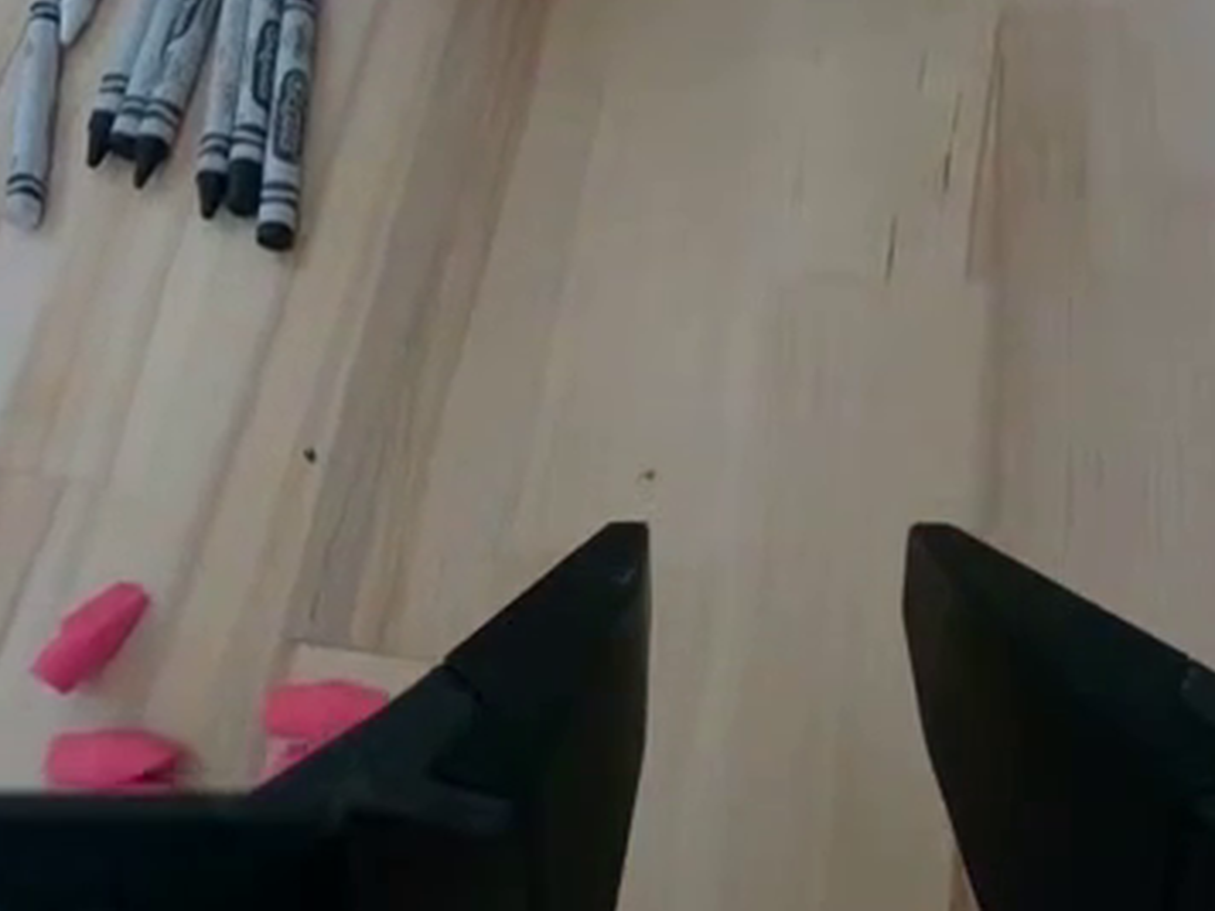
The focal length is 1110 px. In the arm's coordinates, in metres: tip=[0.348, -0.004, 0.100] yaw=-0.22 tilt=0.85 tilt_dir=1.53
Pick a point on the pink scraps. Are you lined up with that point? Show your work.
Pink scraps: at (110, 755)
Spot straight below the gripper: (867, 756)
Error right in the image ≈ -0.148 m
Error up in the image ≈ 0.003 m
Image right, in the arm's axes = (cos(yaw), sin(yaw)) = (cos(-0.22), sin(-0.22)) = (0.976, -0.218)
Image up, in the arm's axes = (-sin(yaw), cos(yaw)) = (0.218, 0.976)
Move = error right × image right + error up × image up = -0.148 × (0.976, -0.218) + 0.003 × (0.218, 0.976) = (-0.144, 0.035) m
Target = tip + move = (0.348, -0.004) + (-0.144, 0.035) = (0.204, 0.031) m
Length of the move = √((-0.144)² + 0.035²) = 0.148 m
Lined up (within 0.02 m)? 0.148 ≥ 0.02, so no
